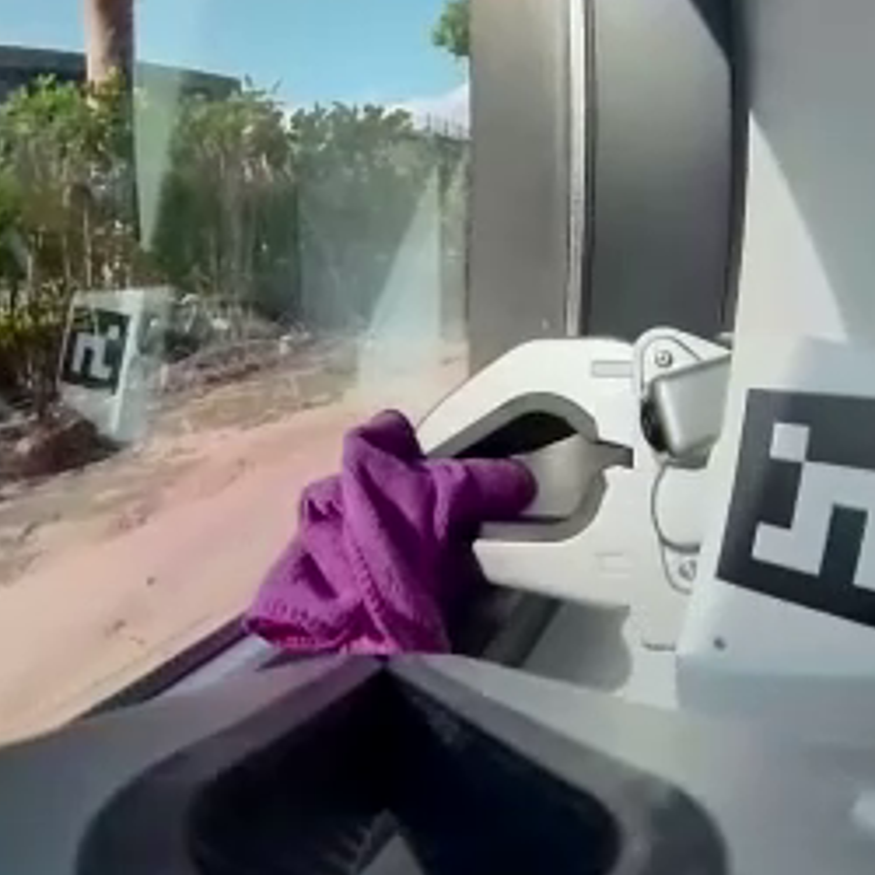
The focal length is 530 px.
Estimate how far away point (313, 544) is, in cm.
18.8
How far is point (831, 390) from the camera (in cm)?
10.5
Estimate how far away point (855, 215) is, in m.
0.313
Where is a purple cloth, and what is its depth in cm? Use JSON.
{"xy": [386, 544], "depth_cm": 17.6}
